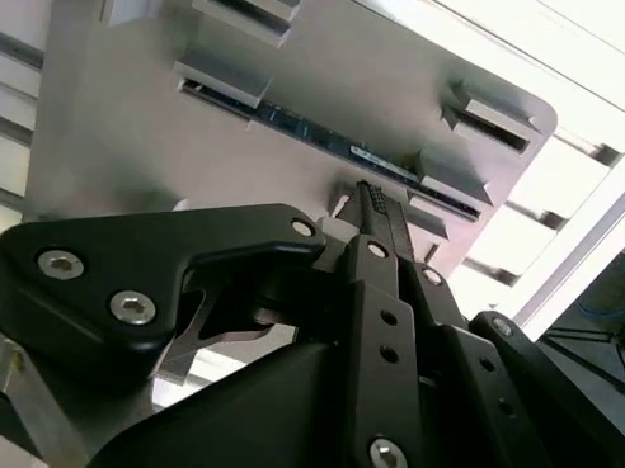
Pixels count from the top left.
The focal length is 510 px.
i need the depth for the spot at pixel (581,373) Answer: 1.362 meters
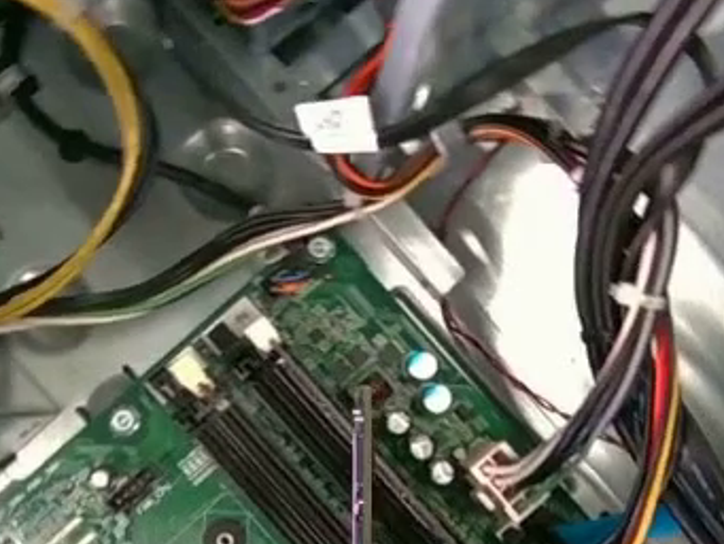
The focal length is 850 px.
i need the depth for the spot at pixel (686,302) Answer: 0.266 meters
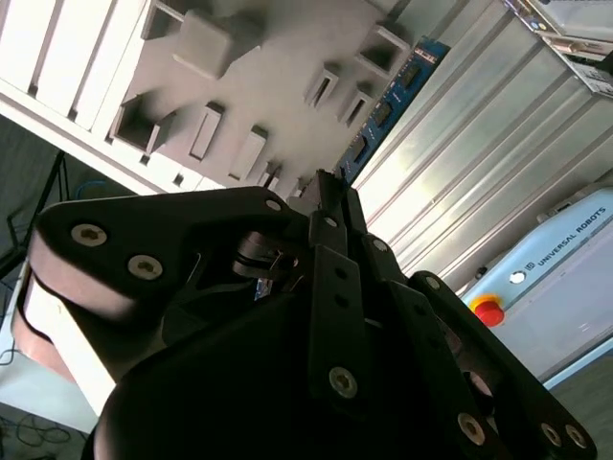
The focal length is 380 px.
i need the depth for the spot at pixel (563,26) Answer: 0.264 meters
